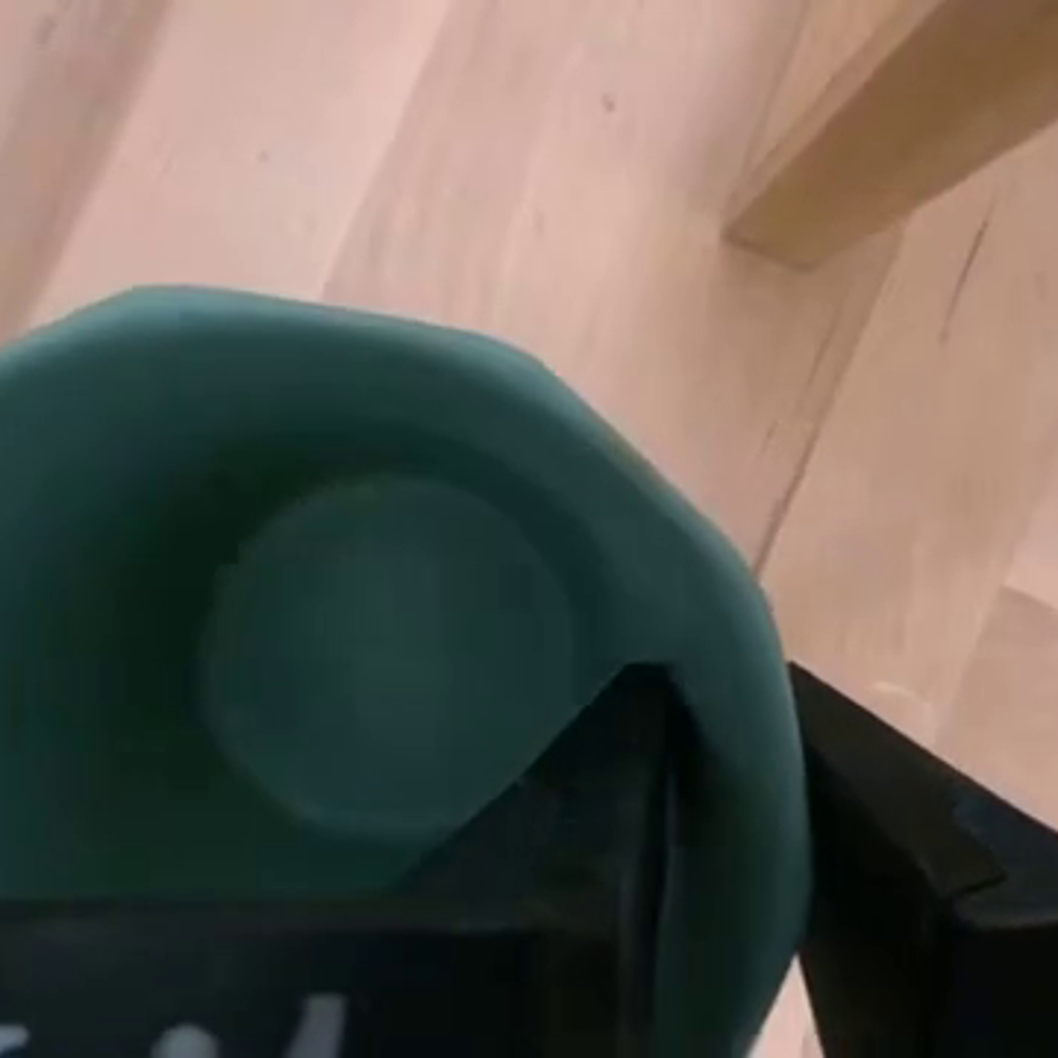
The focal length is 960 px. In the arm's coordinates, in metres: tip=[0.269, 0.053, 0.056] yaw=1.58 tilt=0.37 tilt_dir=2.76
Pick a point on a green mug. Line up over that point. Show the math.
Green mug: at (189, 598)
Where the gripper would land: (631, 623)
Gap right in the image ~ -0.072 m
Gap up in the image ~ 0.007 m
Image right, in the arm's axes = (cos(yaw), sin(yaw)) = (cos(1.58), sin(1.58)) = (-0.009, 1.000)
Image up, in the arm's axes = (-sin(yaw), cos(yaw)) = (-1.000, -0.009)
Move = gap right * image right + gap up * image up = -0.072 * (-0.009, 1.000) + 0.007 * (-1.000, -0.009) = (-0.006, -0.072) m
Target = tip + move = (0.269, 0.053) + (-0.006, -0.072) = (0.263, -0.019) m
Length of the move = sqrt((-0.006)**2 + (-0.072)**2) = 0.072 m
Already lined up (within 0.02 m)? 0.072 >= 0.02, so no
